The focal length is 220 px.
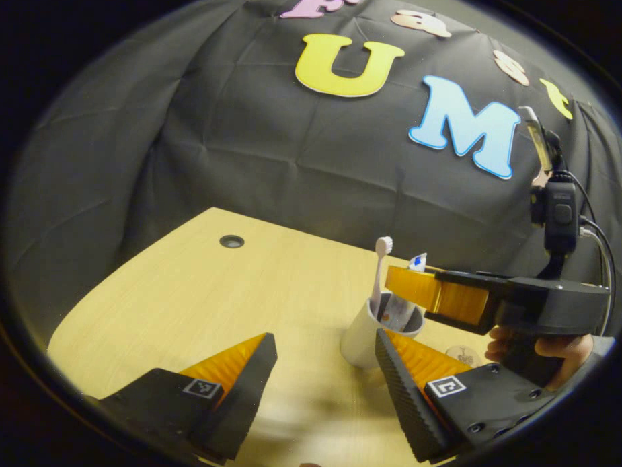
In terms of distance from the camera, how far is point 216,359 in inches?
3.67

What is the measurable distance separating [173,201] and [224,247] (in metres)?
0.45

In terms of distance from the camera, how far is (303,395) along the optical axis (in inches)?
7.46

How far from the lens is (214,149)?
609 millimetres

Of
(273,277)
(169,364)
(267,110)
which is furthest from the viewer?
(267,110)

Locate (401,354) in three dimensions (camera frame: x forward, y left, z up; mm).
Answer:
(96, -51, -78)

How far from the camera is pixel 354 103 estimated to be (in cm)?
50.0

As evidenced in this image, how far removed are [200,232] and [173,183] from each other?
36.3 cm

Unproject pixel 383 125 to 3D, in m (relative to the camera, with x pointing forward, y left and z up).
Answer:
(0.513, -0.201, 0.349)

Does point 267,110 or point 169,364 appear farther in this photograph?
point 267,110

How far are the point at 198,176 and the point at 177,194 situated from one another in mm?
131

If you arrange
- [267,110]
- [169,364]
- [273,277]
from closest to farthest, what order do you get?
[169,364]
[273,277]
[267,110]

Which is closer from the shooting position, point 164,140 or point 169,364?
point 169,364

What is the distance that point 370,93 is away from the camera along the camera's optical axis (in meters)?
0.47

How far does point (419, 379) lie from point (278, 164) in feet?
2.08

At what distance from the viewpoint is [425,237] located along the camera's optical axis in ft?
2.02

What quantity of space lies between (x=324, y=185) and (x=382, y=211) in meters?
0.19

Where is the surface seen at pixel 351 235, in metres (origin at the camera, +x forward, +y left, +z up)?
(0.649, -0.123, -0.006)

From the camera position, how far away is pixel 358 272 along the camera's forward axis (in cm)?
50.3

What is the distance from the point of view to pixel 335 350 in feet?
0.90

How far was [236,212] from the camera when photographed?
67.9 centimetres

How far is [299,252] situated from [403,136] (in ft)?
1.54

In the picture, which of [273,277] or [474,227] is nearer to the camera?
[273,277]
